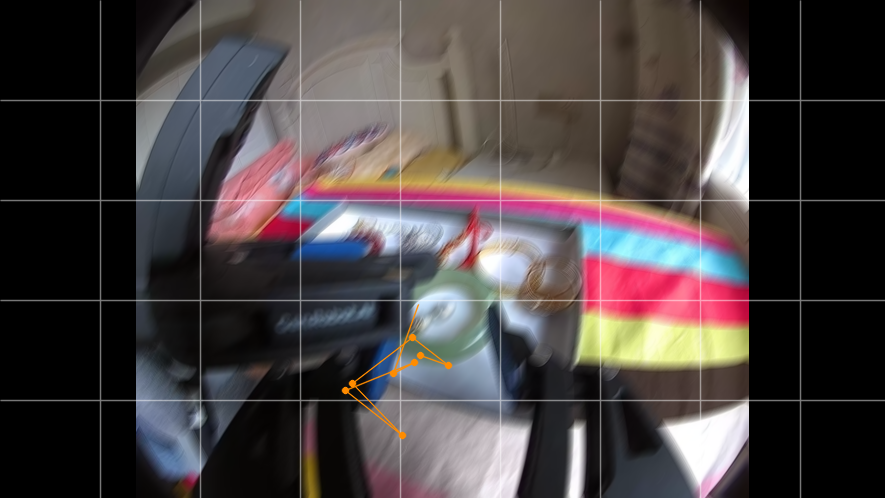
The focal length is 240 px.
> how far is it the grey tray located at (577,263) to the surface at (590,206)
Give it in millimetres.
154 millimeters
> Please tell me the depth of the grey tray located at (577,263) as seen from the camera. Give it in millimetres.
160 millimeters
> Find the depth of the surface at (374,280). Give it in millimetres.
67 millimeters
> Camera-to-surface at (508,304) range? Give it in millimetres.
173 millimeters
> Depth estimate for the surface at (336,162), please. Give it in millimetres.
845 millimeters
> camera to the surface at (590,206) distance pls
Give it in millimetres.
264 millimeters
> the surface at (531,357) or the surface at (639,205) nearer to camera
The surface at (531,357)
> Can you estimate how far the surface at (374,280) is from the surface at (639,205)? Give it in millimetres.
714 millimeters
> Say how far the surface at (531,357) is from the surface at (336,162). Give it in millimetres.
995 millimeters
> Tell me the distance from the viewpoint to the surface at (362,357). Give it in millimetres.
75 millimeters
